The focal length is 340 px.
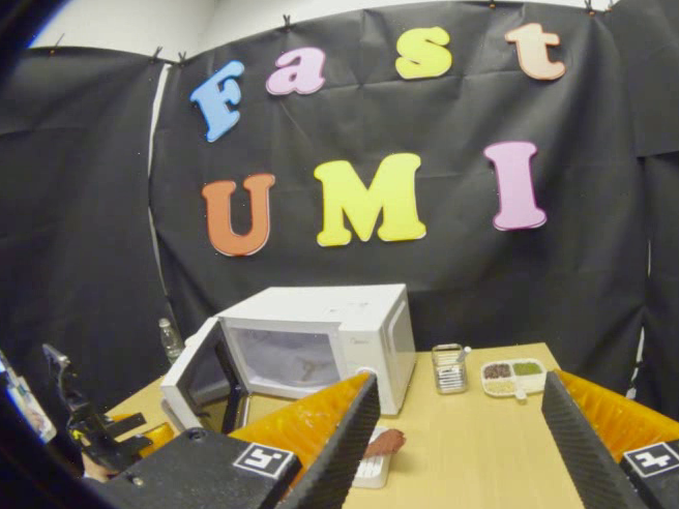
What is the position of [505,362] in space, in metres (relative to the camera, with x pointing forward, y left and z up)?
(0.756, -0.414, -0.332)

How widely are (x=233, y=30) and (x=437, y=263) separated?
1489mm

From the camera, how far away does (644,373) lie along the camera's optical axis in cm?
72.6

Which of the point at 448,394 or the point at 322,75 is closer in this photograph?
the point at 448,394

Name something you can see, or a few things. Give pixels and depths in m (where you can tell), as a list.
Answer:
- table (456, 488): 0.382 m
- food (384, 443)
- microwave (332, 338): 0.664 m
- small metal rack (448, 367): 0.757 m

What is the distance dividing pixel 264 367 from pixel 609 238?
1.12 metres

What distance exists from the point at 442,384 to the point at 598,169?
2.929ft

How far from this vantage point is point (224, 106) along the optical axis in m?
1.19

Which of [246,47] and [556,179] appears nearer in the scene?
[556,179]

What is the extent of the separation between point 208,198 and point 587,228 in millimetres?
1379

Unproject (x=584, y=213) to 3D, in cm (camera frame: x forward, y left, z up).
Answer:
(85.0, -76.8, 15.0)

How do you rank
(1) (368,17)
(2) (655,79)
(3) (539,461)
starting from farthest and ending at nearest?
(1) (368,17) → (2) (655,79) → (3) (539,461)

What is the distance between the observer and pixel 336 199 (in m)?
1.11

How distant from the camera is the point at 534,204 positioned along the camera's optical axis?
901mm

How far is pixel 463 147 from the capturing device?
0.96 m

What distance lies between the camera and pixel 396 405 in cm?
63.4

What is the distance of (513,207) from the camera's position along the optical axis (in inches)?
36.51

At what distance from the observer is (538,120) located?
84.9cm
